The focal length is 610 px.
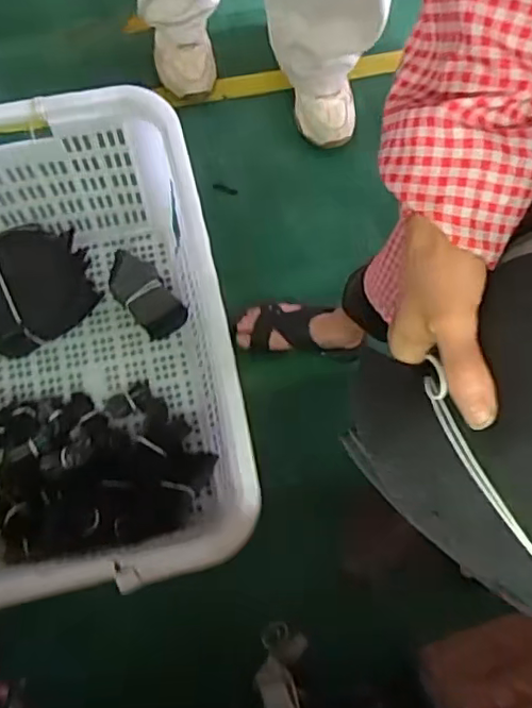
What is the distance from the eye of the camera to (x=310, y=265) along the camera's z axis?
1155 mm

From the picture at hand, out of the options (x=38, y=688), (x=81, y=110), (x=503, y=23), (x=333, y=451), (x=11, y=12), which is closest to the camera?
(x=503, y=23)

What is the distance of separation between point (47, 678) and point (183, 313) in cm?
64.8

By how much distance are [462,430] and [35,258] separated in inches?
35.34

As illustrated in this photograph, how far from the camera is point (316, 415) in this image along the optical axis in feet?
3.859

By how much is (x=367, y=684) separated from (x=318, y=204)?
84.9 cm

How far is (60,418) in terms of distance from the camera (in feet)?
3.412

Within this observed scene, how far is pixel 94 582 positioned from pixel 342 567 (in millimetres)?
522

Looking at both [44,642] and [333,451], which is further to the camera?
[333,451]

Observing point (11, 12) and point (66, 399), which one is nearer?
point (66, 399)

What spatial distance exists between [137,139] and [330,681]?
918mm

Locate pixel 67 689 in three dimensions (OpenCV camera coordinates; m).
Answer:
(-0.323, 0.546, 0.975)

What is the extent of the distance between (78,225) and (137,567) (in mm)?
649

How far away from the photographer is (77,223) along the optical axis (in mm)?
1105

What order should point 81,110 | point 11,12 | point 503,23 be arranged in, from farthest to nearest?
point 11,12
point 81,110
point 503,23

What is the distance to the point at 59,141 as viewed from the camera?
0.905 meters

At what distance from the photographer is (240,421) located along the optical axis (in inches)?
31.18

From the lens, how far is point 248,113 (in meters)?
1.222

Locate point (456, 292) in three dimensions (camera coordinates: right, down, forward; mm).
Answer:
(98, -31, 320)

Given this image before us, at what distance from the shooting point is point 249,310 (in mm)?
1091

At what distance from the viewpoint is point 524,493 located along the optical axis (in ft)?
0.984

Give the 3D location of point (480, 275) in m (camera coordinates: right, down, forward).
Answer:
(0.109, -0.040, 0.318)

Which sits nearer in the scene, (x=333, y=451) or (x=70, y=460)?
(x=70, y=460)
